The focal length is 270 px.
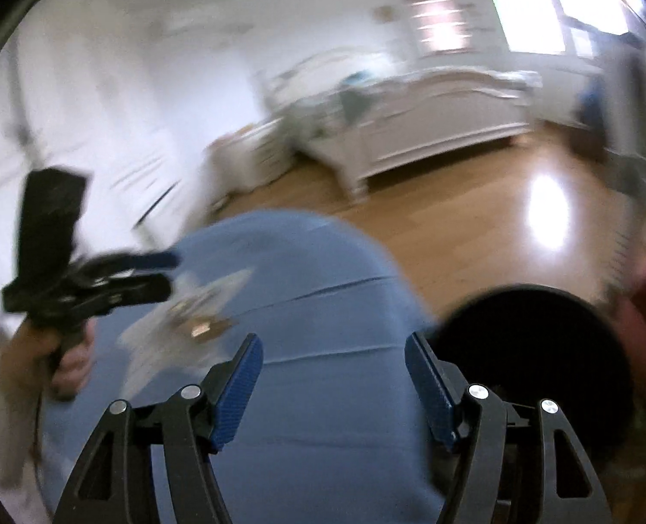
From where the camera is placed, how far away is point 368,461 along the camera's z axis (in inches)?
4.37

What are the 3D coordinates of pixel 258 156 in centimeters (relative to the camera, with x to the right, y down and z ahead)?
(-64.7, -106.7, 248.6)

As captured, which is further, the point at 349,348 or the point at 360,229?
the point at 360,229

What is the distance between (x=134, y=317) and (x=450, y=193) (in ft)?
5.17

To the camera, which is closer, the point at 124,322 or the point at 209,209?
the point at 124,322

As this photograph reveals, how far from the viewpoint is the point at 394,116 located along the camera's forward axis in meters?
1.39

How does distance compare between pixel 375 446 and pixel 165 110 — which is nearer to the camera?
pixel 375 446

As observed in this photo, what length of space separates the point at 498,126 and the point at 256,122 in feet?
8.64

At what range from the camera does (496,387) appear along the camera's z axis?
367mm

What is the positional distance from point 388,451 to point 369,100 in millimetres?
1531

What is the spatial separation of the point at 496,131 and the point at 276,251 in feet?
7.20

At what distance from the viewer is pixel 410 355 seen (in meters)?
0.10

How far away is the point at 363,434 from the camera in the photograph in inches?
4.91

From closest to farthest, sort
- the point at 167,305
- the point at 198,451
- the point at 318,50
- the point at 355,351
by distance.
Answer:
the point at 198,451
the point at 355,351
the point at 167,305
the point at 318,50

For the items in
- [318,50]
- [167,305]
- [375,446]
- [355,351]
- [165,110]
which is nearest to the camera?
[375,446]

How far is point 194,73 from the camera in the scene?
2095 millimetres

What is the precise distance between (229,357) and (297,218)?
0.20 m

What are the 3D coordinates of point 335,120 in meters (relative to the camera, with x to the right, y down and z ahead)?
(0.064, -0.780, 1.316)

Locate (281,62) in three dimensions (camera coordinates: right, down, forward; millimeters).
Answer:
(-544, -2528, 2640)

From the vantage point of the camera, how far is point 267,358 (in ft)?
0.64

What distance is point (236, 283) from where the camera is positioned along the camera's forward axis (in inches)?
11.41

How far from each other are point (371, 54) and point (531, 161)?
2.62 m

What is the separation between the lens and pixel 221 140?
7.923 feet
